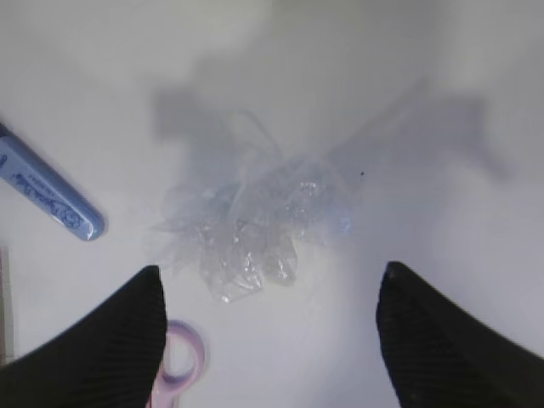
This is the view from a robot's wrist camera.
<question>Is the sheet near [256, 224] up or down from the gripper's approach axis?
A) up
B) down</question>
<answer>B</answer>
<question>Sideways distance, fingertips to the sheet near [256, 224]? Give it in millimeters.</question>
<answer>left by 5 mm</answer>
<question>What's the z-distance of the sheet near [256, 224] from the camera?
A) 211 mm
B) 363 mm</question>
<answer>A</answer>
